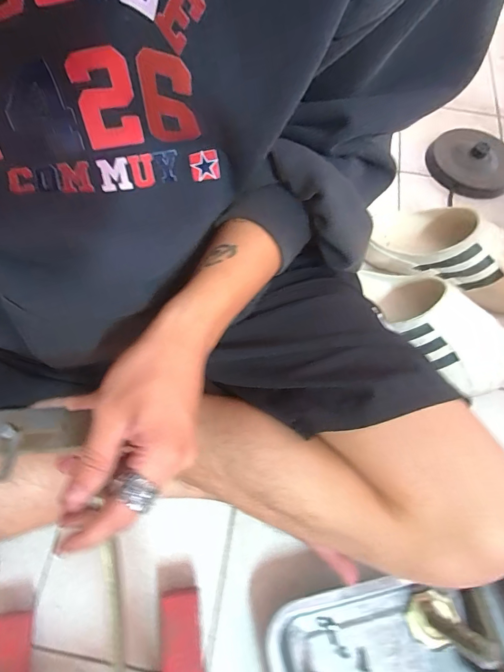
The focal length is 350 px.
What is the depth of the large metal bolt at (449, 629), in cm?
35.4
